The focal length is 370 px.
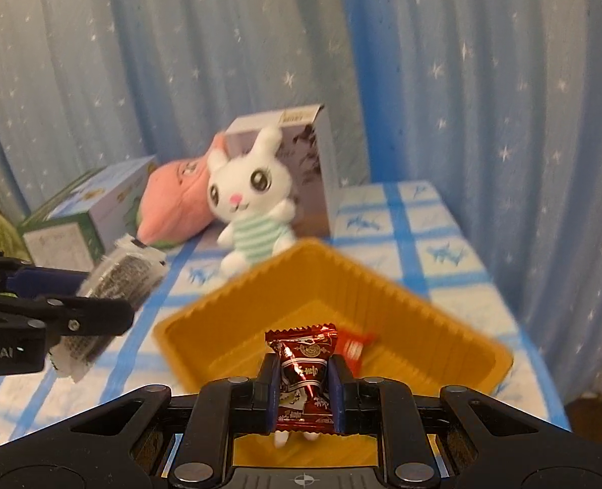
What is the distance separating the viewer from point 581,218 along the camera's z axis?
1.984 ft

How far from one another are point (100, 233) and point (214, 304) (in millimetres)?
296

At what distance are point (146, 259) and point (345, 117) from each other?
1.855ft

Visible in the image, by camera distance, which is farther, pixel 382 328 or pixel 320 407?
pixel 382 328

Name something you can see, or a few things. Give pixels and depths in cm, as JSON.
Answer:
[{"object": "tray", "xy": [431, 323], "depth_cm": 31.0}, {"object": "seaweed packet", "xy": [123, 272], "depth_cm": 18.8}, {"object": "dark red wrapped candy", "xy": [305, 363], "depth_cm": 13.4}, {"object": "red wrapper", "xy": [355, 346], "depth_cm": 34.7}]

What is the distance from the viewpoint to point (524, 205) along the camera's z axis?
640 millimetres

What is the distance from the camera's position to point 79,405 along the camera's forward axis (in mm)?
358

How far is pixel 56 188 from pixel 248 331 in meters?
1.101

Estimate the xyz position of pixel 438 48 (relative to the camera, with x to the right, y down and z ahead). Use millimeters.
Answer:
(238, -350, 570)

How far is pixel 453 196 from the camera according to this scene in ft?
2.284

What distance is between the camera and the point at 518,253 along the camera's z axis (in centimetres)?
69.2

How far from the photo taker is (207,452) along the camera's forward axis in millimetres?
60

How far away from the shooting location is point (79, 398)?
0.365 meters

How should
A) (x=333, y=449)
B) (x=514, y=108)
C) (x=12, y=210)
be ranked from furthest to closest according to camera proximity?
1. (x=12, y=210)
2. (x=514, y=108)
3. (x=333, y=449)

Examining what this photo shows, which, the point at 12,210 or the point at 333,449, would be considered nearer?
the point at 333,449

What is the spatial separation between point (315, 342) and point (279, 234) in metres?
0.348

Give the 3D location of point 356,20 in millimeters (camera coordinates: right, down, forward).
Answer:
(100, -415, 606)

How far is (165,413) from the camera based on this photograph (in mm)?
80
